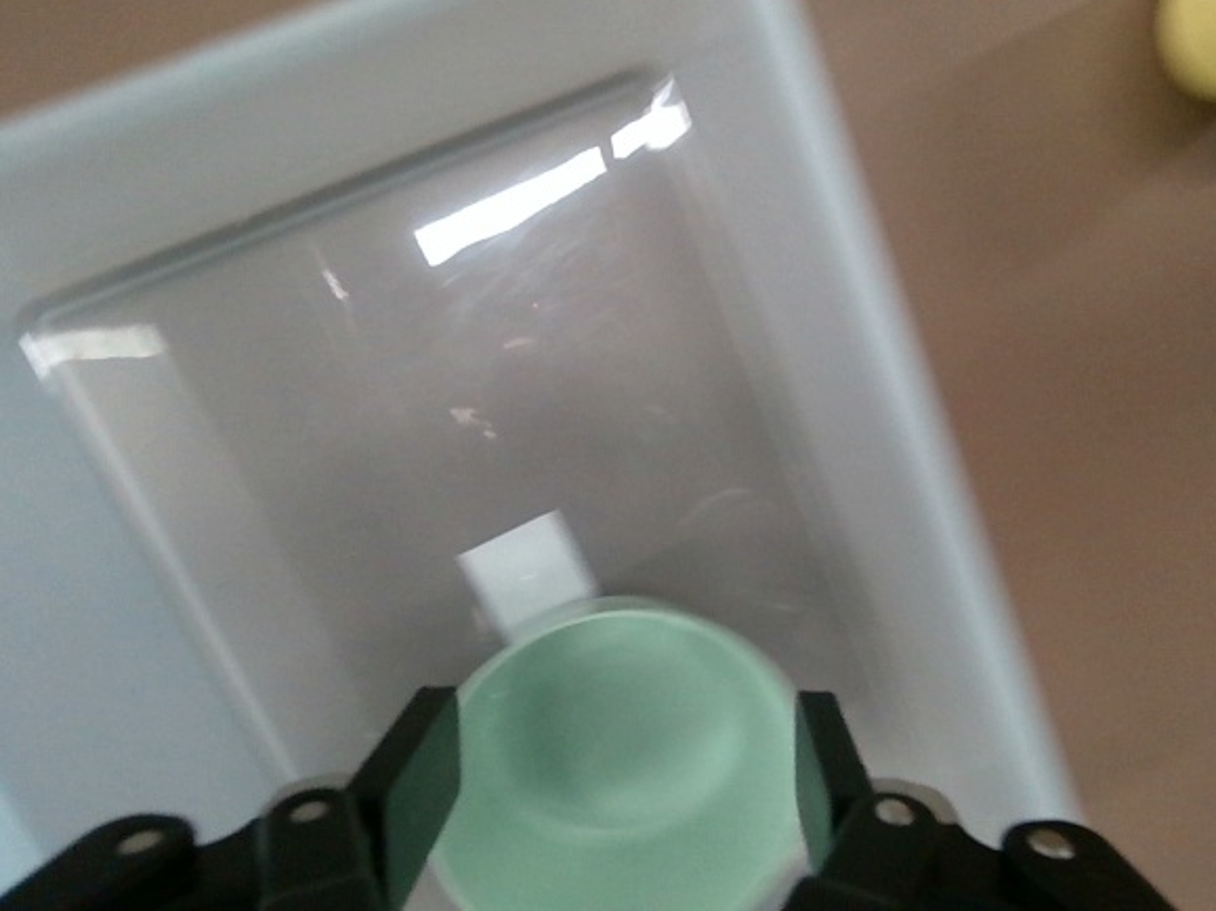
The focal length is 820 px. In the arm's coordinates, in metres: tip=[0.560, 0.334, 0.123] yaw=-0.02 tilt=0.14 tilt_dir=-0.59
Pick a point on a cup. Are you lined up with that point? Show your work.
Cup: at (626, 733)
Spot straight below the gripper: (606, 535)
Error right in the image ≈ 0.005 m
Error up in the image ≈ -0.076 m
Image right, in the arm's axes = (cos(yaw), sin(yaw)) = (cos(-0.02), sin(-0.02)) = (1.000, -0.020)
Image up, in the arm's axes = (-sin(yaw), cos(yaw)) = (0.020, 1.000)
Move = error right * image right + error up * image up = 0.005 * (1.000, -0.020) + (-0.076) * (0.020, 1.000) = (0.003, -0.076) m
Target = tip + move = (0.560, 0.334) + (0.003, -0.076) = (0.563, 0.258) m
Distance to move = sqrt(0.003^2 + (-0.076)^2) = 0.076 m
Lined up (within 0.02 m)? 0.076 >= 0.02, so no
